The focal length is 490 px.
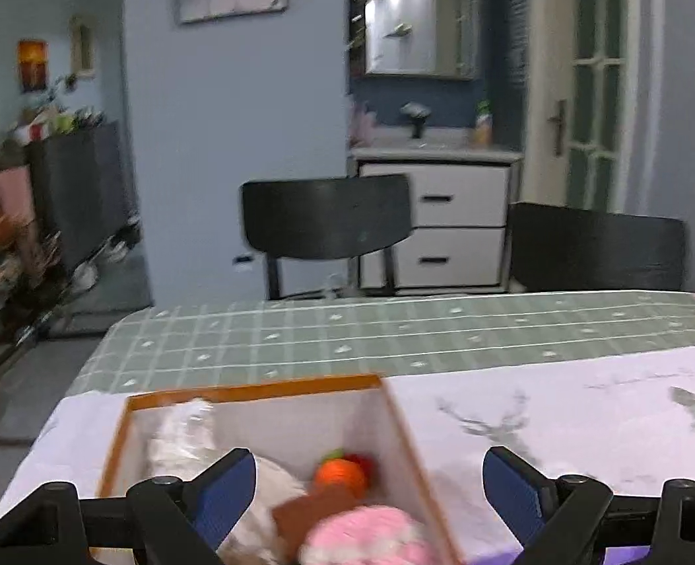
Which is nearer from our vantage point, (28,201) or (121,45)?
(28,201)

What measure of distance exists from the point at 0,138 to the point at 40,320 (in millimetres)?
1133

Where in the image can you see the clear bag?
(182, 433)

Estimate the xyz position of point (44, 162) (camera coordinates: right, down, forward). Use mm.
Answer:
(-1764, -743, 2449)

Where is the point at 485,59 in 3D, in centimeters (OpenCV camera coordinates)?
(69.5, -117.7, 232.4)

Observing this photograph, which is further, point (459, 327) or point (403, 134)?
point (403, 134)

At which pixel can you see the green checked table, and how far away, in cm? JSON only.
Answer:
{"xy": [433, 321], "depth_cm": 73.1}

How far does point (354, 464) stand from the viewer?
0.406 metres

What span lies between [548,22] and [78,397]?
6.834ft

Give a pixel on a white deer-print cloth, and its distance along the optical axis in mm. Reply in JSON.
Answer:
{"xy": [598, 420], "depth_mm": 497}

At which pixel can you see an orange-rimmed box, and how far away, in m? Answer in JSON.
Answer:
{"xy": [261, 393], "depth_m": 0.387}

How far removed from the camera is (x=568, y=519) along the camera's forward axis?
0.076 m

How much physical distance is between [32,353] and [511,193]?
242.1 cm

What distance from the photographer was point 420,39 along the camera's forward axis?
229.0 cm

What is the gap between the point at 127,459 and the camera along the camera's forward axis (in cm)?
33.0

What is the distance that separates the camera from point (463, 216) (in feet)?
7.201

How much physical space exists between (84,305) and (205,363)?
2349mm

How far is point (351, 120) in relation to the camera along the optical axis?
7.730 ft

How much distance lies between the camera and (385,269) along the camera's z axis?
48.22 inches

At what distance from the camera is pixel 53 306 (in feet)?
7.886

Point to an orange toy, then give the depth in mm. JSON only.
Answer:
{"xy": [342, 471], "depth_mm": 391}

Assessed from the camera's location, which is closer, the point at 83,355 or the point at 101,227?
the point at 83,355
